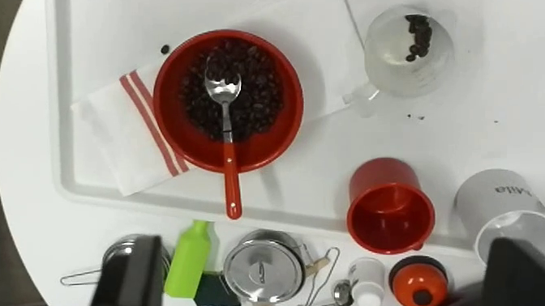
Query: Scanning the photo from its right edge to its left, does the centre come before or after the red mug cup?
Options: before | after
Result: after
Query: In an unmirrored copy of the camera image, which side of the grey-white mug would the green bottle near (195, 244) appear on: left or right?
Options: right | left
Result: left
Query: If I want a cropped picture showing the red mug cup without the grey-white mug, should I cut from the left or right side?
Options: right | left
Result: right
